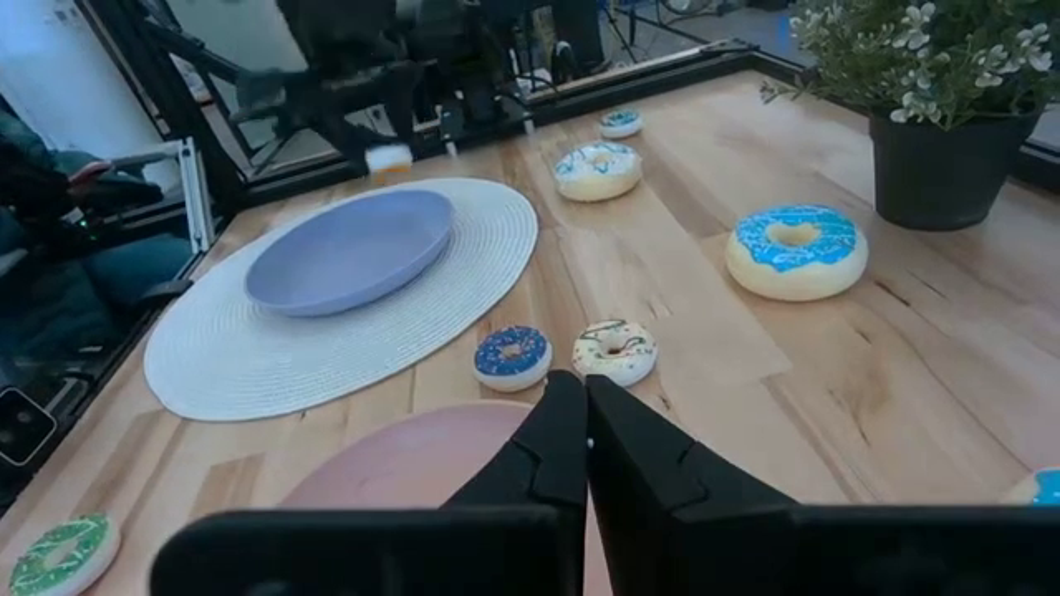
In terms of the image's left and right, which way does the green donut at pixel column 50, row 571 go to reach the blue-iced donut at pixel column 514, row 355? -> Right
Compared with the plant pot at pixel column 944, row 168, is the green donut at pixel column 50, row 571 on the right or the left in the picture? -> Left
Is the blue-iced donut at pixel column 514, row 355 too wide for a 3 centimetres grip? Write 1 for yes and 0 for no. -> 1
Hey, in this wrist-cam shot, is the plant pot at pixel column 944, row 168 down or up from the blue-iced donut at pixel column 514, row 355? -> Up
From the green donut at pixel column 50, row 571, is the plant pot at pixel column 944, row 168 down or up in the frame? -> Up
